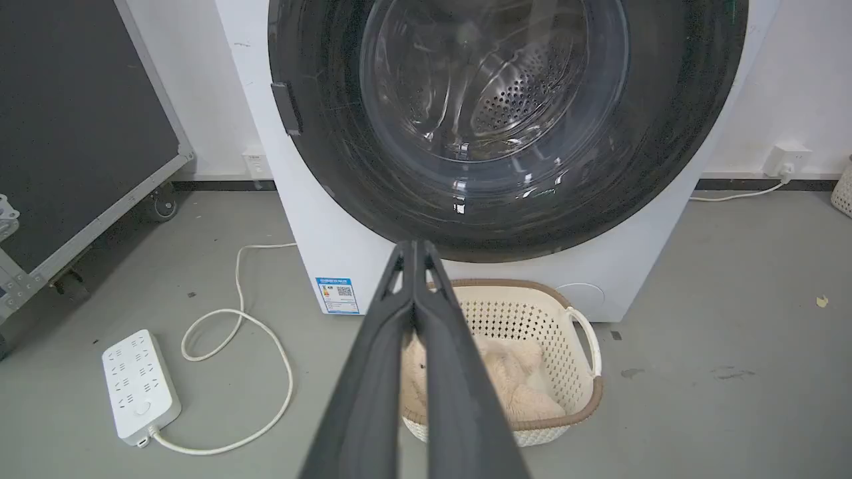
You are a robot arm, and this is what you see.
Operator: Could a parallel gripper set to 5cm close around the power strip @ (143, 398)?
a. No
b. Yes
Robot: a.
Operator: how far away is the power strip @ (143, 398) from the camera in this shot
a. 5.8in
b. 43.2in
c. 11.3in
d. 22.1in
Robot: d.
